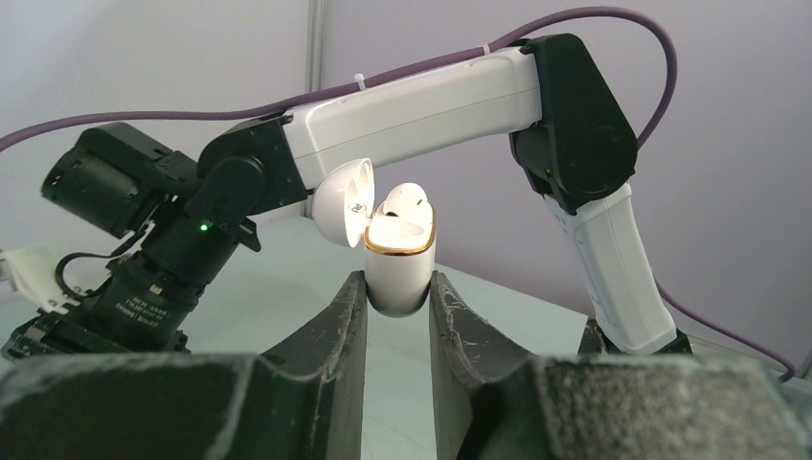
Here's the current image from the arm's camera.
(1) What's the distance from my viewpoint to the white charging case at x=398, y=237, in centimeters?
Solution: 12.6
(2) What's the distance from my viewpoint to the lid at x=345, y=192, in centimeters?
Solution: 12.4
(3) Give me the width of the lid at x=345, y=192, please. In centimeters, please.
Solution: 1.9
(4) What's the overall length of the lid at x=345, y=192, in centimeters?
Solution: 2.6
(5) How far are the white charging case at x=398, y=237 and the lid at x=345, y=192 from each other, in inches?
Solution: 0.8
